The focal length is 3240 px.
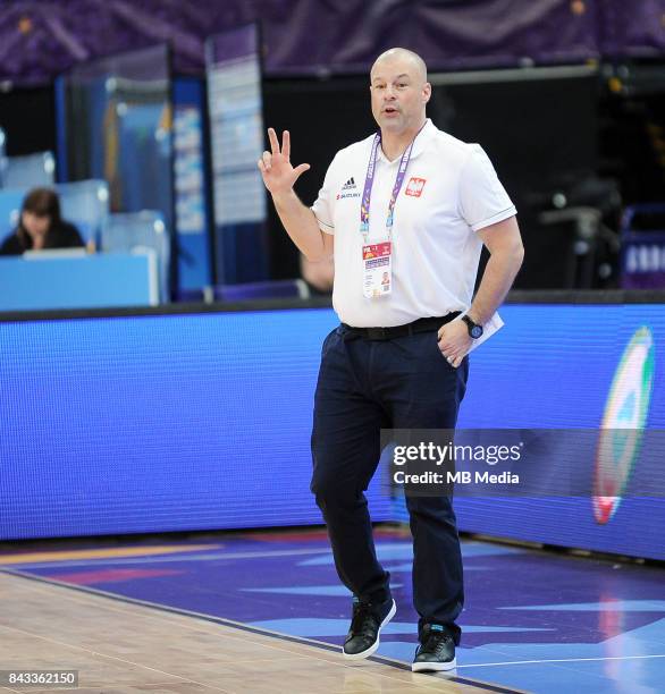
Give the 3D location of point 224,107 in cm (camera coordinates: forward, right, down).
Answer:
(2592, -87, -192)

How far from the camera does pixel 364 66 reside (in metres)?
28.0

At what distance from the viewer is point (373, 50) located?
86.0ft

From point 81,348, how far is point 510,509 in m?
2.26

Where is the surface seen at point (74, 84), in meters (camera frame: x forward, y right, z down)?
(27.47, -2.19, -2.23)

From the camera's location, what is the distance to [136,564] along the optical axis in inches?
574

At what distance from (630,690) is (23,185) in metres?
19.5

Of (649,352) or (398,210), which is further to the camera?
(649,352)

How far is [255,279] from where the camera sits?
85.5 feet

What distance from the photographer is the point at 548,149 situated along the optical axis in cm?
3067

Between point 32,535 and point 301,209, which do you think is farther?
point 32,535

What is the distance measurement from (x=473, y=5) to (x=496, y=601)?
13.8 m

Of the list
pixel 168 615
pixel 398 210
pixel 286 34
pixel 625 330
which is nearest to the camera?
pixel 398 210

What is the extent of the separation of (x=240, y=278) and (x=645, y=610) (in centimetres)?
1442

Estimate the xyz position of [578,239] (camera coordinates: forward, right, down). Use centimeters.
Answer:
(3064, 232, -101)

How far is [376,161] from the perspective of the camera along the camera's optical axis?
10.4 metres

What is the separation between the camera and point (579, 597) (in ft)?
41.7

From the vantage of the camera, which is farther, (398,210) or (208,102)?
(208,102)

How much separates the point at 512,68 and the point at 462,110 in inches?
23.9

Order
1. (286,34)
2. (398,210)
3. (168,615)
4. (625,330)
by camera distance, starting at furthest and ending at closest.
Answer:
1. (286,34)
2. (625,330)
3. (168,615)
4. (398,210)

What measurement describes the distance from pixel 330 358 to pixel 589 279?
800 inches

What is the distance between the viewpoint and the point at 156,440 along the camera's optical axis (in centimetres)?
1584

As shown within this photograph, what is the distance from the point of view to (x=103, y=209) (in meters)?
25.6
